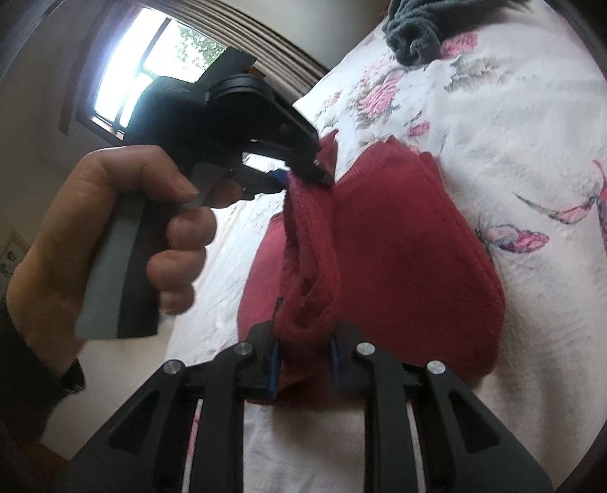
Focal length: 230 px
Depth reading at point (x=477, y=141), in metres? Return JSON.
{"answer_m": 0.146}
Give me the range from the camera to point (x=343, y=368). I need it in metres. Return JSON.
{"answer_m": 0.072}
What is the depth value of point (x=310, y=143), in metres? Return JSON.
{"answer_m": 0.161}
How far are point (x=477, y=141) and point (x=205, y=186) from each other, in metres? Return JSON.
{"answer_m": 0.220}
